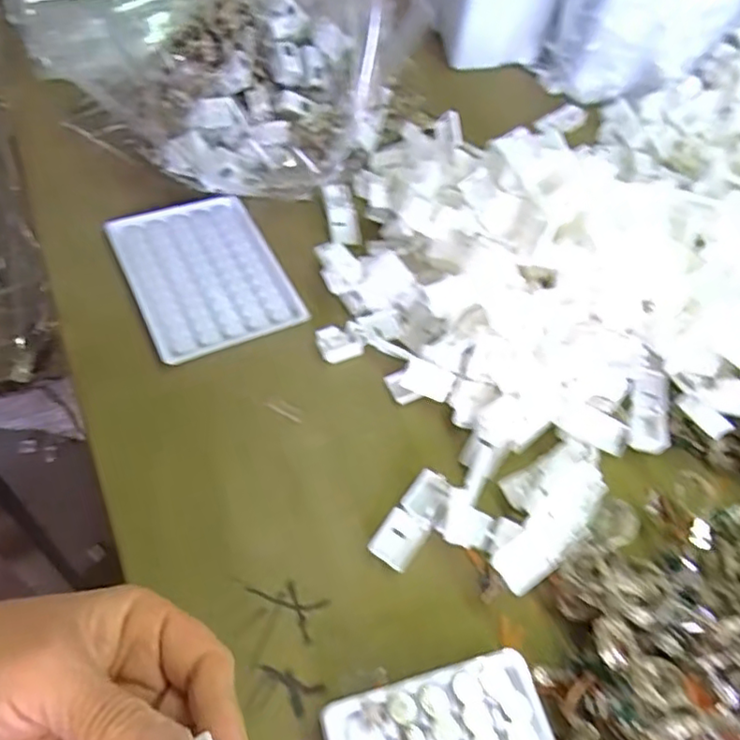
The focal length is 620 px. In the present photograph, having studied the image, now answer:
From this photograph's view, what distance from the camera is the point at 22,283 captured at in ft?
1.430

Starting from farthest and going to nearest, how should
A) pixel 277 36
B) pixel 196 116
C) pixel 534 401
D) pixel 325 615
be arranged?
pixel 277 36 > pixel 196 116 > pixel 534 401 > pixel 325 615

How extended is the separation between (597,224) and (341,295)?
0.163 metres

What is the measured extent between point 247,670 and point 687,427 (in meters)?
0.292

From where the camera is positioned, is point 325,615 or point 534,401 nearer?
point 325,615

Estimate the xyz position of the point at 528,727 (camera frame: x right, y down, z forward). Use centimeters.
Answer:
(6.9, 15.6, 27.1)

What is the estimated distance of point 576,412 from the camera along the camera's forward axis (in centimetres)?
36.1

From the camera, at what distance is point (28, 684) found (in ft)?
0.630

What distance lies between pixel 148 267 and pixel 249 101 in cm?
14.5

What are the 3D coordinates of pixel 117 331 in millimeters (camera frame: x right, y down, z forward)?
(-159, -24, 391)

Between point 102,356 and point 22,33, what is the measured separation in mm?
335

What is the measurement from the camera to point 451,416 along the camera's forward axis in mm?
370

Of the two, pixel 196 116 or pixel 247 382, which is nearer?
pixel 247 382

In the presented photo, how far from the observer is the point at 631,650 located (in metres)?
0.273

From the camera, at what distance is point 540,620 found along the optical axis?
31.6 centimetres

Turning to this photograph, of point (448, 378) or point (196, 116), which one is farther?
point (196, 116)

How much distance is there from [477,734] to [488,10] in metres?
0.580

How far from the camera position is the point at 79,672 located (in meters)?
0.197

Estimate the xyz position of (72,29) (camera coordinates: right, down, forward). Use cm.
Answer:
(-25.1, -28.7, 52.4)

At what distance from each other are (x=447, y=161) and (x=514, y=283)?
115 millimetres

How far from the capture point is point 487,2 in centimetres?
56.5

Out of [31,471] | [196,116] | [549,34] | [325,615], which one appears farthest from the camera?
[31,471]

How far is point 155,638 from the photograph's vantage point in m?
0.227
